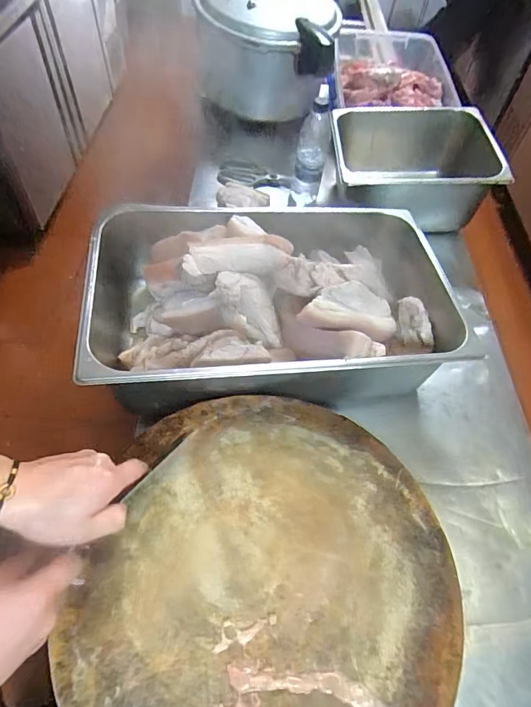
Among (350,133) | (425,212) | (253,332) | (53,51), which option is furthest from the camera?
(53,51)

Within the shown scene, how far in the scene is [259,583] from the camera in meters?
0.451

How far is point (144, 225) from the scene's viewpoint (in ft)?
2.238

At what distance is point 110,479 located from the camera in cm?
39.0

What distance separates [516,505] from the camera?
59.5 centimetres

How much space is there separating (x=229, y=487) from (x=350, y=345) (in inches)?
9.13

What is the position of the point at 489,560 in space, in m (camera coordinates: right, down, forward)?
(0.288, 0.266, 0.552)

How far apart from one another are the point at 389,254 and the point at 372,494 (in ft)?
1.396

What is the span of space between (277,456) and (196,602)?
0.180 meters

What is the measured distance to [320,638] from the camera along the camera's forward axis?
0.430m

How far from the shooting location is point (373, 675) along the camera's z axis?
413mm

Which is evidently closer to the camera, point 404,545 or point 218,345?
point 404,545

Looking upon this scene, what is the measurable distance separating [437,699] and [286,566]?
0.181 meters

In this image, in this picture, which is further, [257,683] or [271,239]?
[271,239]

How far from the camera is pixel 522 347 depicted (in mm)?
1538

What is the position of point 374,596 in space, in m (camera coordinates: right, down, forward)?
(0.115, 0.257, 0.454)

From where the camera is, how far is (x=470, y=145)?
102.9cm

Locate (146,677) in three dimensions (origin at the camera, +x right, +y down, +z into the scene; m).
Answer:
(-0.111, 0.301, 0.399)

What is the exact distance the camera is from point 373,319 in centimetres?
59.3

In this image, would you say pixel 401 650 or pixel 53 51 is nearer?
pixel 401 650

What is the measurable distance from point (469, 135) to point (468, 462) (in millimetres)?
792

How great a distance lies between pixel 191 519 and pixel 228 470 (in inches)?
2.75

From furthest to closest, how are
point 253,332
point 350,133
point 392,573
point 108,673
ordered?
point 350,133 → point 253,332 → point 392,573 → point 108,673
